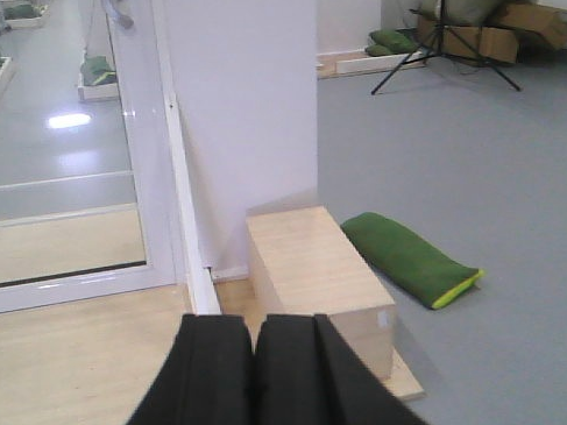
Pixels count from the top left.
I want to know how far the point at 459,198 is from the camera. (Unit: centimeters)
220.3 centimeters
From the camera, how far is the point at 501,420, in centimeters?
126.5 centimeters
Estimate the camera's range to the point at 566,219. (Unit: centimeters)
203.6 centimeters
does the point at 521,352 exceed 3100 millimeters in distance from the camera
No
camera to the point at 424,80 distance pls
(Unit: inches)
143.7 inches
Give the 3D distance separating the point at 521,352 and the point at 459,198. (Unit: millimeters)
851 millimeters
